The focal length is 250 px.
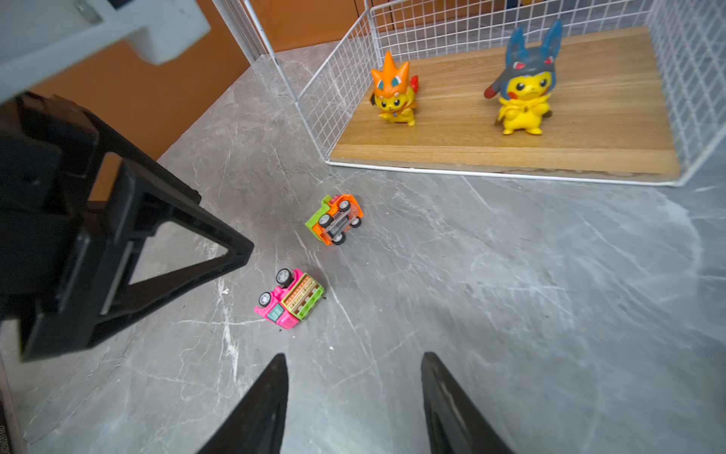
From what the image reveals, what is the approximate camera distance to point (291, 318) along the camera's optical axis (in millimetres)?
208

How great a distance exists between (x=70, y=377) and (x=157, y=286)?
0.300 metres

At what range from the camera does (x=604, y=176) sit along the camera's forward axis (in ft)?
0.623

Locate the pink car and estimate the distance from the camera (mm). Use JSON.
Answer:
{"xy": [289, 299], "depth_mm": 203}

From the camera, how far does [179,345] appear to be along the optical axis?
0.248 metres

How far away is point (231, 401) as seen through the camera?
0.201 m

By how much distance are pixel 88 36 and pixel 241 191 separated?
0.909 feet

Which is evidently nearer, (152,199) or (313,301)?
(152,199)

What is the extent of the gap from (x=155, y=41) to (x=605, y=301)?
0.268 meters

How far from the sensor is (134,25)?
0.098 m

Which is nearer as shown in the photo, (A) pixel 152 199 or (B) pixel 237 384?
(A) pixel 152 199

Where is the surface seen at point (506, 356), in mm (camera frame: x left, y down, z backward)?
(-94, 80, -158)

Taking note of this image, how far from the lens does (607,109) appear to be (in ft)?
0.698

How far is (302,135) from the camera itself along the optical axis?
385mm

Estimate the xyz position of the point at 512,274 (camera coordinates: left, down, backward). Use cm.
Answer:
(-11.4, 3.7, -18.2)

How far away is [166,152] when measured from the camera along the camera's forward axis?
0.532 m

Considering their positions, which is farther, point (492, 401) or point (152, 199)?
point (492, 401)

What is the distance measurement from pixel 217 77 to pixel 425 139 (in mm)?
623
